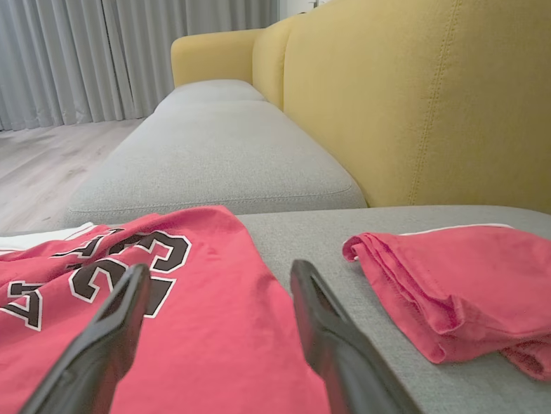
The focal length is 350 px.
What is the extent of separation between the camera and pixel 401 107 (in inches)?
23.11

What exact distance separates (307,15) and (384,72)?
2.710ft

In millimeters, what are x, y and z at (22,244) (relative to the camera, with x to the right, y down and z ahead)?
(-284, 40, 345)

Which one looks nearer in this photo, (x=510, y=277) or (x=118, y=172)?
(x=510, y=277)

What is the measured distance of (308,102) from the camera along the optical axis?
1133 mm

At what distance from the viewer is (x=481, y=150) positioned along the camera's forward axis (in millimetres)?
559

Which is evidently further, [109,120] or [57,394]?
[109,120]

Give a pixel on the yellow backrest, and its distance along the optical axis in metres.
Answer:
(453, 83), 0.527 metres

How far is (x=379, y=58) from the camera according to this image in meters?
0.656

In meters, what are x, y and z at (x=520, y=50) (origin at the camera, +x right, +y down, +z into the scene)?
(0.311, -0.199, 0.512)

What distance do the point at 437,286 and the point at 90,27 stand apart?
384.3cm

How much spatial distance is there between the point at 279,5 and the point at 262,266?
3494mm

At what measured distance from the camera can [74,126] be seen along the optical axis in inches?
129.04

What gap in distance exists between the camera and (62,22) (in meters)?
3.080

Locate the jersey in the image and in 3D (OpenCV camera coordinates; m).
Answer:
[187, 344], at (-0.055, 0.088, 0.209)

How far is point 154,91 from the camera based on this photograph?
3456mm

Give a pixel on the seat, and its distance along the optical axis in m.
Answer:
[441, 403], 0.193 m

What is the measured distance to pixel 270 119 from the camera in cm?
107.0

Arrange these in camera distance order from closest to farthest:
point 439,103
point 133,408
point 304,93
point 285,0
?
point 133,408 < point 439,103 < point 304,93 < point 285,0

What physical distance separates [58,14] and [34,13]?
0.740 ft
